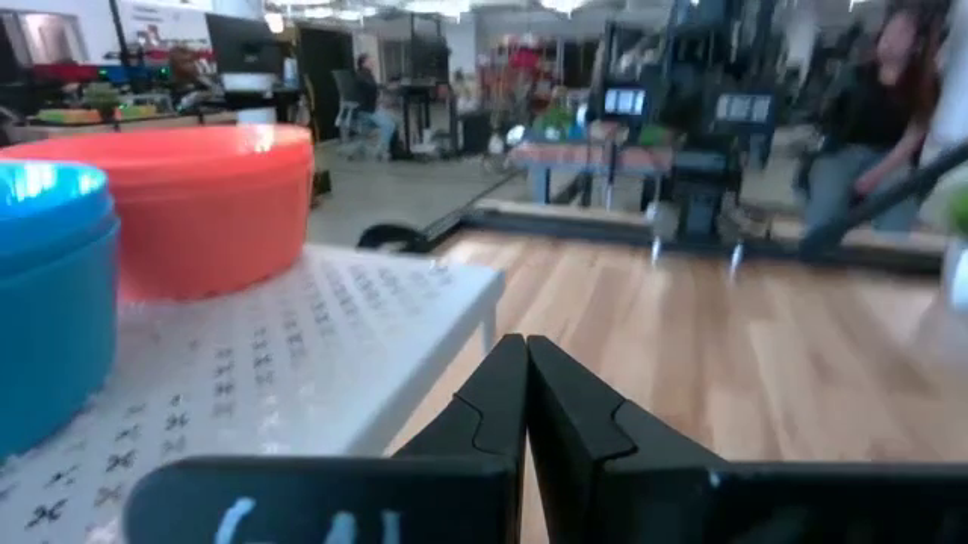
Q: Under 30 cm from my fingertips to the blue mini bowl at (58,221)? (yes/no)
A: Yes.
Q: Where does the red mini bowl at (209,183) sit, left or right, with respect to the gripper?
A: Left.
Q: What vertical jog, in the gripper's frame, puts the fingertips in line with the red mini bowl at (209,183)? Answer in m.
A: Up by 0.024 m.
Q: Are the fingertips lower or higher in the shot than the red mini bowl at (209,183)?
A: Lower.
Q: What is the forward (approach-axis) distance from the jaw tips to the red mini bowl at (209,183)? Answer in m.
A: 0.099 m.
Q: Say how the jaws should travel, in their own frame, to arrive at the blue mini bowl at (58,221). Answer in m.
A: Left by 0.123 m; up by 0.026 m; forward by 0.028 m.
